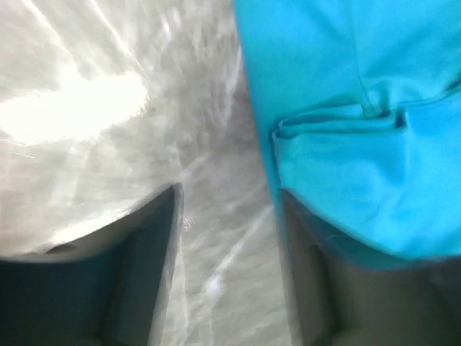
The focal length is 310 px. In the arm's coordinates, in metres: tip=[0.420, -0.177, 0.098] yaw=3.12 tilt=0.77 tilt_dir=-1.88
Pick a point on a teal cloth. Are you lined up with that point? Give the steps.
Teal cloth: pixel (371, 58)
Where the gripper would land if lowered straight down: (202, 162)
Gap right in the image ≈ 0.129 m
Gap up in the image ≈ 0.080 m
Image right, in the arm's axes = (cos(yaw), sin(yaw)) = (cos(3.12), sin(3.12)) = (-1.000, 0.022)
Image up, in the arm's axes = (-sin(yaw), cos(yaw)) = (-0.022, -1.000)
Move = gap right · image right + gap up · image up = 0.129 · (-1.000, 0.022) + 0.080 · (-0.022, -1.000) = (-0.131, -0.077) m
Goal = tip + move = (0.420, -0.177) + (-0.131, -0.077) = (0.289, -0.254) m
Distance to move = √((-0.131)² + (-0.077)²) = 0.152 m
Lined up (within 0.02 m)? 0.152 ≥ 0.02, so no
